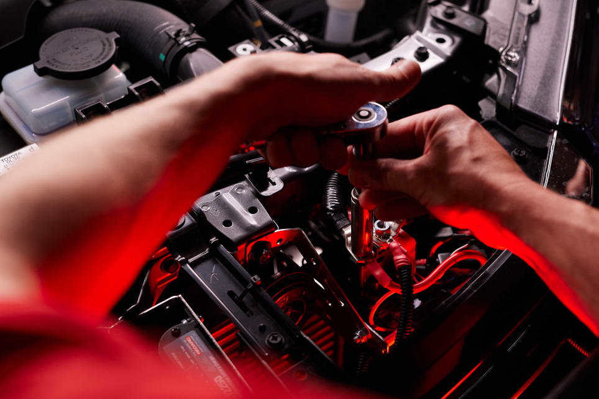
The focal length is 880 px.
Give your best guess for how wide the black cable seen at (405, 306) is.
11 mm

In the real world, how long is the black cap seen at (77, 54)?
83 mm

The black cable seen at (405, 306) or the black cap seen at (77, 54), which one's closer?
the black cable

